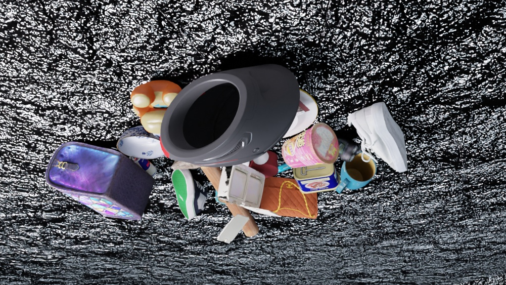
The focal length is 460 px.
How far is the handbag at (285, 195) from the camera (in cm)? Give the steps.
Edge pixels: (261, 198), (317, 204)
Real span across the view ~ 16.2 cm
Apparent span = sqrt((317 - 261)**2 + (204 - 198)**2) = 56 px
Distance = focal length * real span / apparent span = 460 * 16.2 / 56 = 133.1 cm
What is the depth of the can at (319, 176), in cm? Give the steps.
Edge pixels: (296, 181), (338, 175)
Real span across the view ~ 11.7 cm
Apparent span = sqrt((338 - 296)**2 + (181 - 175)**2) = 42 px
Distance = focal length * real span / apparent span = 460 * 11.7 / 42 = 128.1 cm
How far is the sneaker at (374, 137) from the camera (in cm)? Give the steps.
Edge pixels: (369, 106), (402, 172)
Real span across the view ~ 17.1 cm
Apparent span = sqrt((402 - 369)**2 + (172 - 106)**2) = 74 px
Distance = focal length * real span / apparent span = 460 * 17.1 / 74 = 106.3 cm
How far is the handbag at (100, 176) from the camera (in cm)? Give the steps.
Edge pixels: (53, 153), (146, 205)
Real span across the view ~ 26.7 cm
Apparent span = sqrt((146 - 53)**2 + (205 - 153)**2) = 107 px
Distance = focal length * real span / apparent span = 460 * 26.7 / 107 = 114.8 cm
